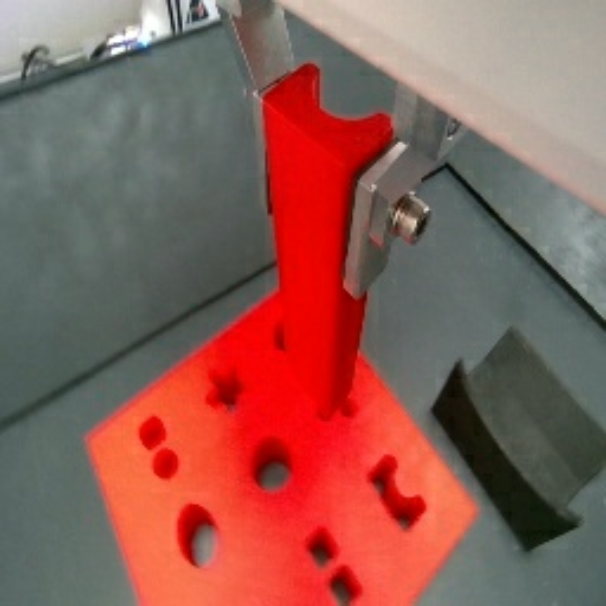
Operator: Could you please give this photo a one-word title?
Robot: Insertion
Operator: 30 inches — is the fixture at [524, 422] closer than that to the camera?
Robot: Yes.
Operator: For this image, determine the depth of pixel [460, 574]. No need to be exact. Write numbers in words.
Robot: Twelve inches.
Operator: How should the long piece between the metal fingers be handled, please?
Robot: Keep it upright and grip gently.
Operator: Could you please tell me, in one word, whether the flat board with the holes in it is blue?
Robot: Red
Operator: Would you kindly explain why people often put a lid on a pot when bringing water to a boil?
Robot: A lid traps heat, so the water boils sooner and less energy is used.
